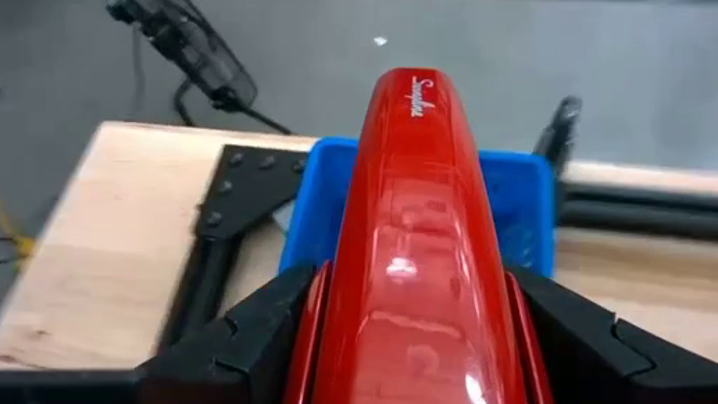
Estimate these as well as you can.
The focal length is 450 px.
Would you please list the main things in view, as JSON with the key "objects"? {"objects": ["stapler", "black gripper fingers", "plastic bin", "wooden tabletop", "black metal bars", "floor"]}
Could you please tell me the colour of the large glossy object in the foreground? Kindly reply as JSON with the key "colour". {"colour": "red"}
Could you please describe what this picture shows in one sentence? A glossy red stapler is held between black gripper fingers above a wooden tabletop, with a blue plastic bin behind it.
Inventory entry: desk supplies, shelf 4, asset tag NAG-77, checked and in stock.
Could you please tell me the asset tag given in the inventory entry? The asset tag is NAG-77.
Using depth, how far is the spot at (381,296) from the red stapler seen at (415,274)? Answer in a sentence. It comes to 0.3 inches.
